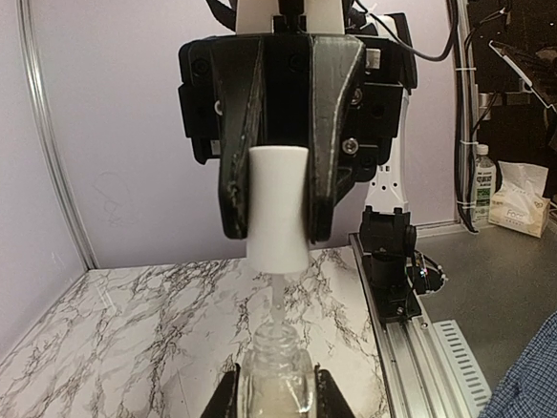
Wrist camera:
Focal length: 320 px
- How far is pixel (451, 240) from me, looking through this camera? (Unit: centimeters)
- ~63.9 centimeters
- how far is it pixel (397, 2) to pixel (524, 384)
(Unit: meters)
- ~0.705 meters
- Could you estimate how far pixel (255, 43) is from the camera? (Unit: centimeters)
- ~11.0 centimeters
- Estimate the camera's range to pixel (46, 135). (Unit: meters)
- ~0.690 meters
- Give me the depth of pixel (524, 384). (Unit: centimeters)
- ~27.4 centimeters
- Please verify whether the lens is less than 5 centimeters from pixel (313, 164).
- No
